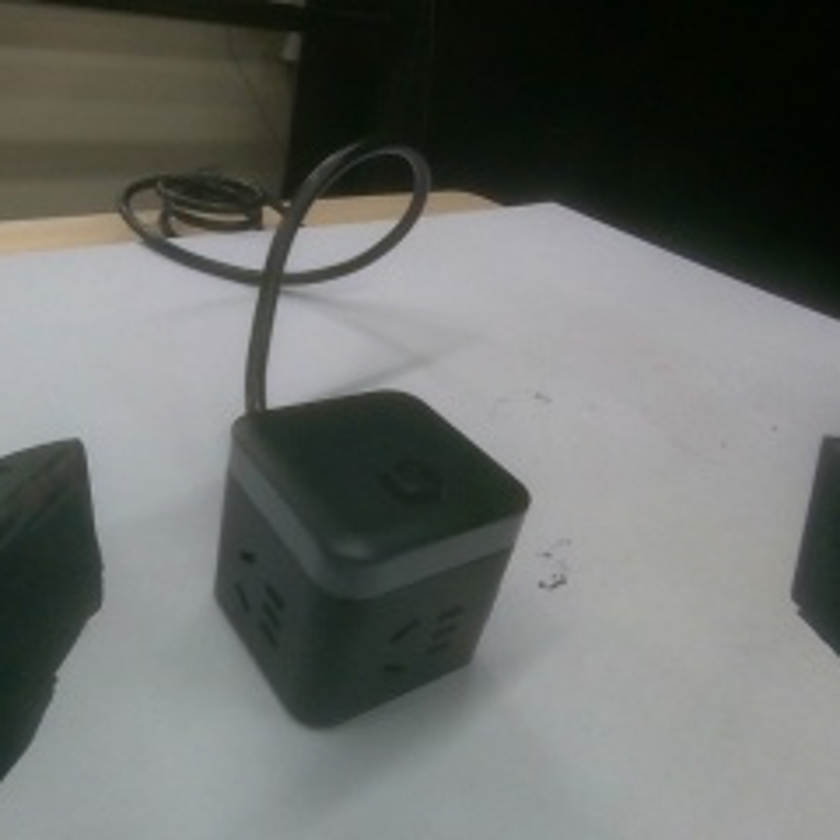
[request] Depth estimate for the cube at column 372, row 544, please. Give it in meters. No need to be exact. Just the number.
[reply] 0.16
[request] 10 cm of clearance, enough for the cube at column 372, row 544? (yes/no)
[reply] yes
